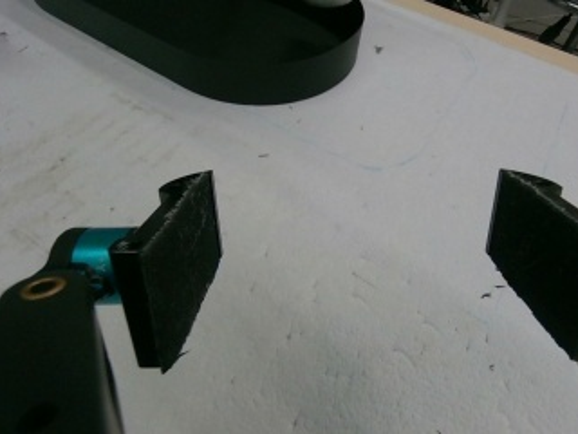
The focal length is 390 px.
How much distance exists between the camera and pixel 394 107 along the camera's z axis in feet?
0.86

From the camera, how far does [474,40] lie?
31.9cm

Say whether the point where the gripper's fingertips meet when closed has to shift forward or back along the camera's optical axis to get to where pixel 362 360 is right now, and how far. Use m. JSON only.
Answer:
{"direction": "forward", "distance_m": 0.048}

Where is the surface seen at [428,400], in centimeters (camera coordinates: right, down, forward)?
(5.5, 7.2, 15.0)

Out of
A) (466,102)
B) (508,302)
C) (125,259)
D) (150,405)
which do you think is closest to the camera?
(125,259)

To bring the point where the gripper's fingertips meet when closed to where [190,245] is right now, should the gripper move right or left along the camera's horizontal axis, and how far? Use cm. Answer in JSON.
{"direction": "left", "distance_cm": 4.1}

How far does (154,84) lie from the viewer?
0.27 metres

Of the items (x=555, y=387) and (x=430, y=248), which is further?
(x=430, y=248)

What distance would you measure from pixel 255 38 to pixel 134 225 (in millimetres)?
184

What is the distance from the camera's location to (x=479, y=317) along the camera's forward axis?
0.17m

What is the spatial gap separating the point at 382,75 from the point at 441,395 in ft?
0.72

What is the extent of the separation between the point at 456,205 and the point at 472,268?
4.0 cm

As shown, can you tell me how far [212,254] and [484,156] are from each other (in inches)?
7.71

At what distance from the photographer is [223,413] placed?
149 millimetres

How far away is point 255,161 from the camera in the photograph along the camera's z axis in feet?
0.74

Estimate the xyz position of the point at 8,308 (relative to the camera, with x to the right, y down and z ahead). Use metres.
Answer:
(-0.044, 0.014, 0.065)

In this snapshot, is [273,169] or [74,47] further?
[74,47]

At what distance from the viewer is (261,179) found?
0.22 meters

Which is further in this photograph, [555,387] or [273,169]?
[273,169]

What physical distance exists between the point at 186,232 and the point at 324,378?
0.313 feet

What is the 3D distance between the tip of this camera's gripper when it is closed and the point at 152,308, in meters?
0.06

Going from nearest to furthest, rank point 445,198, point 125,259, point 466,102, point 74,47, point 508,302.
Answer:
point 125,259 < point 508,302 < point 445,198 < point 466,102 < point 74,47

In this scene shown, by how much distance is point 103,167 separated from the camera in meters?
0.22

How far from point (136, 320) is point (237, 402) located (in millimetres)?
90

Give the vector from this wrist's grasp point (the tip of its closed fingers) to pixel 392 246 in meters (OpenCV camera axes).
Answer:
(0.034, 0.009, 0.082)

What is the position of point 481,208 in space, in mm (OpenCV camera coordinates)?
(107, -5, 209)

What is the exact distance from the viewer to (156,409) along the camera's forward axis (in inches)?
5.88
